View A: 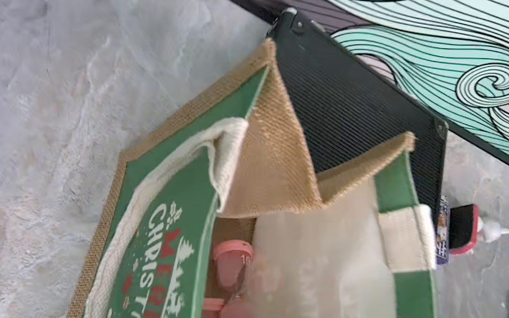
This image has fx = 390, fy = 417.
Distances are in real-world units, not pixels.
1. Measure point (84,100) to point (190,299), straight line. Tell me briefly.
The distance from point (84,100) to point (190,299) is 12.2 inches.
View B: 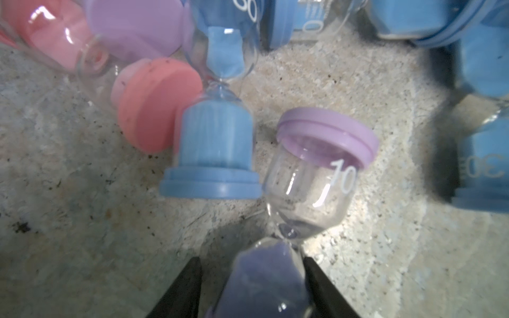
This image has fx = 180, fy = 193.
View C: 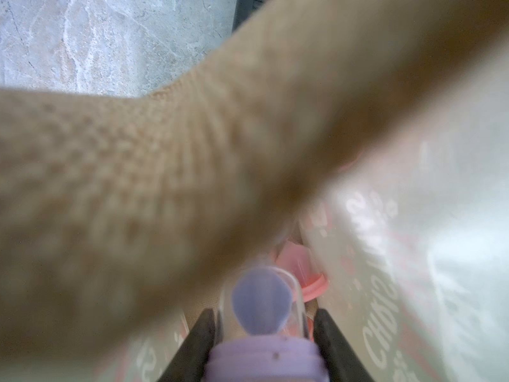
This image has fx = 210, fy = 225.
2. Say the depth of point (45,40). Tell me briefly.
The distance between the lens and point (45,40) is 8.5 inches.
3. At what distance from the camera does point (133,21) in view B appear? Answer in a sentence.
The estimated depth of point (133,21) in view B from the camera is 3.3 inches.
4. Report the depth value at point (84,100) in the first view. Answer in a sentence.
The distance between the lens and point (84,100) in the first view is 16.2 inches.
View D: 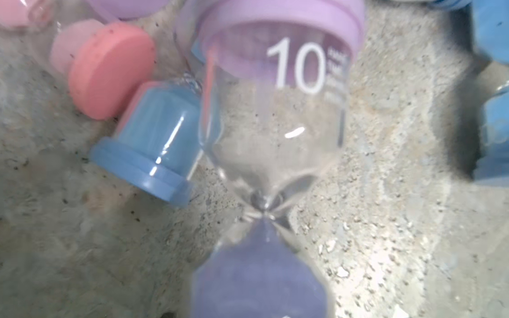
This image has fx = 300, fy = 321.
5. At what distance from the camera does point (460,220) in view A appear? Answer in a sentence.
The camera is separated from point (460,220) in view A by 22.8 inches.
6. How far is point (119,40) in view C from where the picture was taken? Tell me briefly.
Point (119,40) in view C sits 8.6 inches from the camera.
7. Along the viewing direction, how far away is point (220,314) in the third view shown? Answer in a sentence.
Measured from the camera, point (220,314) in the third view shown is 3.3 inches away.
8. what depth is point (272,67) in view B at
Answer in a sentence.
Point (272,67) in view B is at a depth of 4.5 inches.
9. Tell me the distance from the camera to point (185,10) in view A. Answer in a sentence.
Point (185,10) in view A appears at a camera distance of 19.7 inches.
